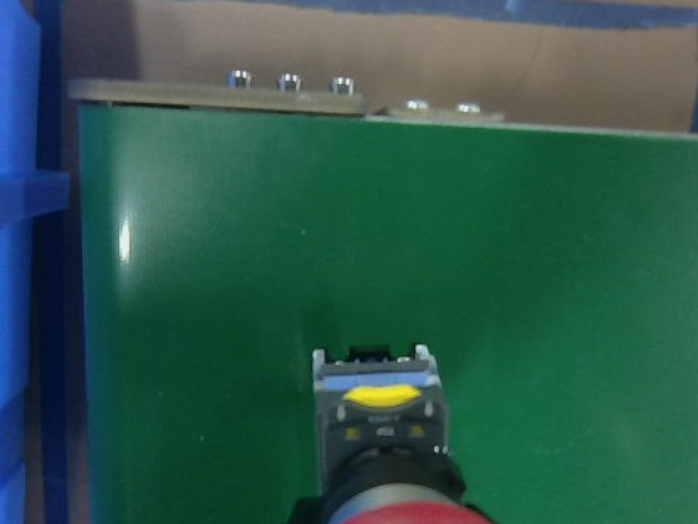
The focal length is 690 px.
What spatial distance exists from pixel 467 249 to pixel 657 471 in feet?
0.30

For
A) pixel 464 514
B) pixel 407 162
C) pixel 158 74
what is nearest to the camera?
pixel 464 514

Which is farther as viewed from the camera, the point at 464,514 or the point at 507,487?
the point at 507,487

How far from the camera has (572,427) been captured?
20.7cm

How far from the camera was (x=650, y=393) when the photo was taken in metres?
0.21

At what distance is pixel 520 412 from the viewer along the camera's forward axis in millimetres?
206

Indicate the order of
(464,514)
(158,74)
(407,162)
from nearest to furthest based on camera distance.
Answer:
(464,514) → (407,162) → (158,74)

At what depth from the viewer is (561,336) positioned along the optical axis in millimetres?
203

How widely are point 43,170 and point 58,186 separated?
11 millimetres

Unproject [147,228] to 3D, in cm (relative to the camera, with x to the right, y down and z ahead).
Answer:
(-5.7, -0.9, 19.5)

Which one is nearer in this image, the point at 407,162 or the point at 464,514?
the point at 464,514

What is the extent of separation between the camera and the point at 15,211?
21.6 cm

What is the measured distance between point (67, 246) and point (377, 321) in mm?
127

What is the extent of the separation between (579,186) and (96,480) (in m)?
0.17

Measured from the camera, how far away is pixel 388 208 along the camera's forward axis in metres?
0.20

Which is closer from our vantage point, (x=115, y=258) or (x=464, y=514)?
(x=464, y=514)

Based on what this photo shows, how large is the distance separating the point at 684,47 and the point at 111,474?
24.4 cm

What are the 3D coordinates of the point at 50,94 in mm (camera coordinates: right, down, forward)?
(-105, -59, 243)

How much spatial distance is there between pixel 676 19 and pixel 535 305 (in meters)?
0.13

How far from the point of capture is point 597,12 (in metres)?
0.25

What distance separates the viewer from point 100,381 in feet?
0.67

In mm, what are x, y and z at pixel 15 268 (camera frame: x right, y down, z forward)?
(-114, 2, 234)

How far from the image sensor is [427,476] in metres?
0.13
